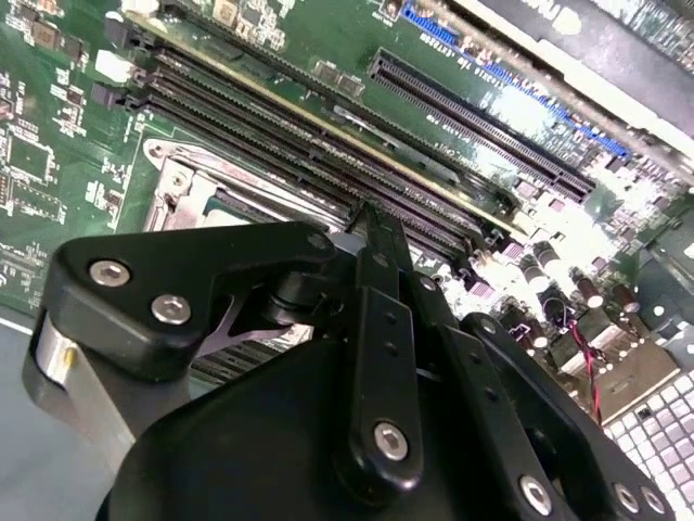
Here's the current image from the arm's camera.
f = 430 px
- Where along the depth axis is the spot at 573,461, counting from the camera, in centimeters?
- 8.8 cm
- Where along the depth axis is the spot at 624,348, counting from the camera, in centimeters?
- 18.3 cm
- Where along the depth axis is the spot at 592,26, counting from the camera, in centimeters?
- 7.4 cm
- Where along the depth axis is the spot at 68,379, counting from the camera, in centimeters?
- 7.4 cm
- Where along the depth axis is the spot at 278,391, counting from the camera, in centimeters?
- 7.1 cm
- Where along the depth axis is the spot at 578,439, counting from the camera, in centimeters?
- 9.0 cm
